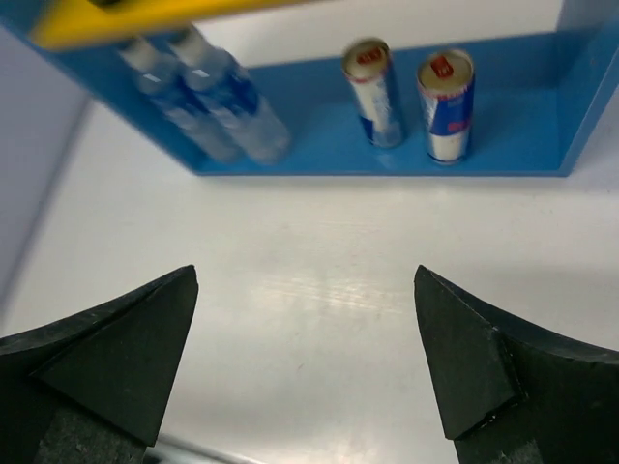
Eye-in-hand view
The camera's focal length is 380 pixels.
Taken left-right from the claw, the can located at [446, 76] is located 12 cm to the right.
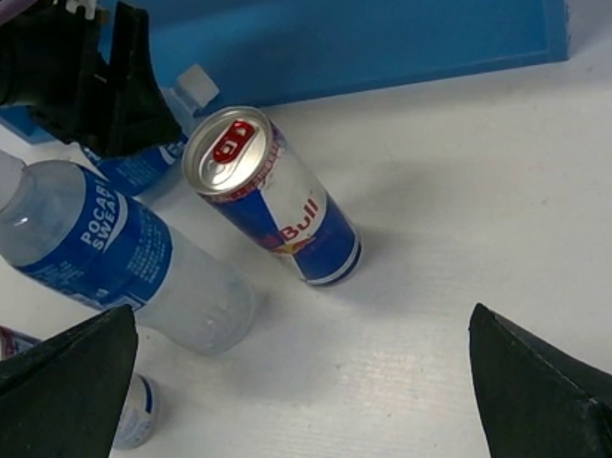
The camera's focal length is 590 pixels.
Taken left-right from the claw, the can located at [240, 165] is located 4 cm to the left.
